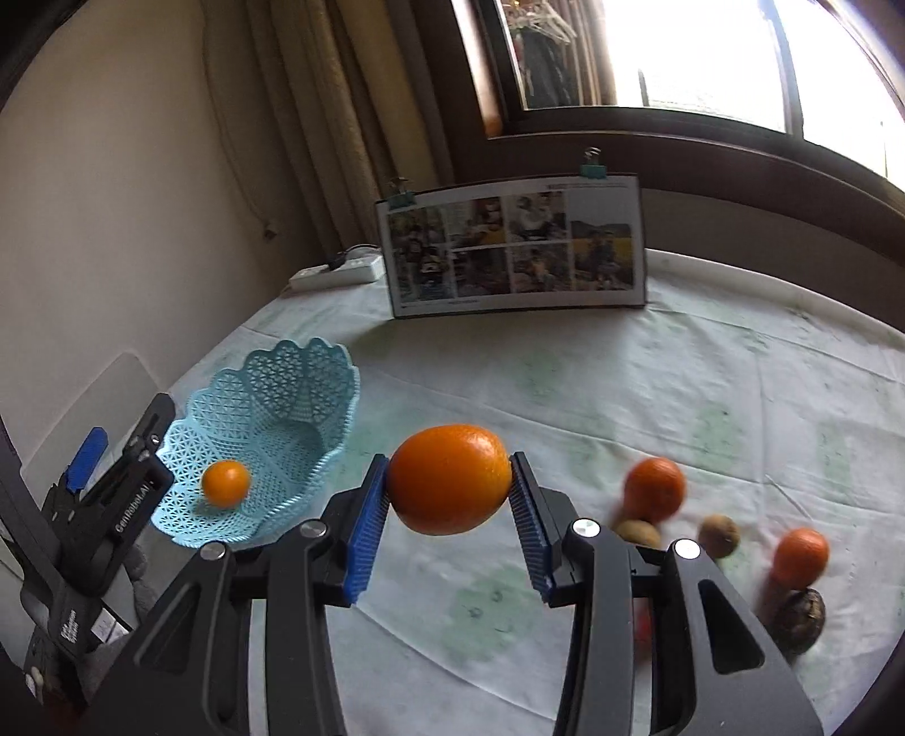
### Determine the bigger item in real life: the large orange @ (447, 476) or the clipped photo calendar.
the clipped photo calendar

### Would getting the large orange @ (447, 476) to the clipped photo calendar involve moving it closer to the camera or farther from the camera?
farther

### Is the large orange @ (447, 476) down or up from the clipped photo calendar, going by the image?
down

